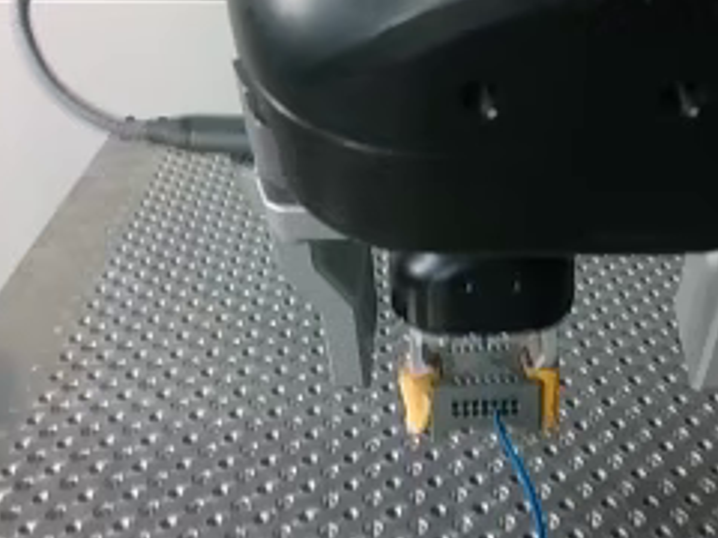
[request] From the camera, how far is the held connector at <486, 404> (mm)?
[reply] approx. 364 mm
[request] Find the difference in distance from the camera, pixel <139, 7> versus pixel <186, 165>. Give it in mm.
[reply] approx. 515 mm
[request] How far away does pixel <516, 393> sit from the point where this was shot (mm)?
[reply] approx. 360 mm
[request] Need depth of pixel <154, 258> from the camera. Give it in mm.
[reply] approx. 649 mm
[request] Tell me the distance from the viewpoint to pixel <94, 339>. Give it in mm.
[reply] approx. 554 mm
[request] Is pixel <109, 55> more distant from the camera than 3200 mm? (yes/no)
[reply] no
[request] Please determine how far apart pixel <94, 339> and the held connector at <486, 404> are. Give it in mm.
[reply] approx. 280 mm
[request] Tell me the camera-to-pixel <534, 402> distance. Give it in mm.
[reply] approx. 361 mm
